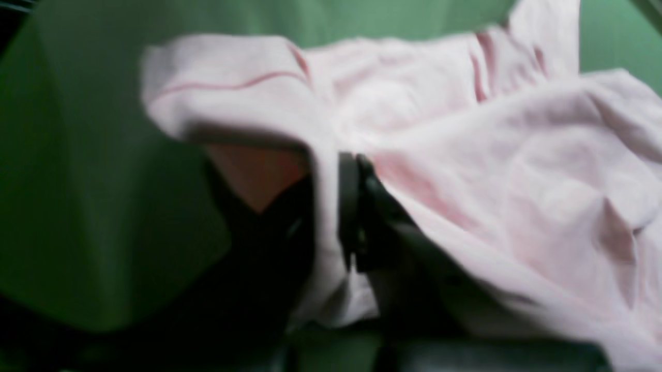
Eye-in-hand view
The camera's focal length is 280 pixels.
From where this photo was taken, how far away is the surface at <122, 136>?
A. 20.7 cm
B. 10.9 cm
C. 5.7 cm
A.

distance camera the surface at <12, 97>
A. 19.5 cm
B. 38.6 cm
A.

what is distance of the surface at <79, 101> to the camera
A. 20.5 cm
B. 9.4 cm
A.

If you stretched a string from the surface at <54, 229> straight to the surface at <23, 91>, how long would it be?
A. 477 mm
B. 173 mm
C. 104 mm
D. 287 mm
C.

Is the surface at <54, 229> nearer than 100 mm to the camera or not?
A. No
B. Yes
A.

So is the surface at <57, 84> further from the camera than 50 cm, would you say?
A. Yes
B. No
B.

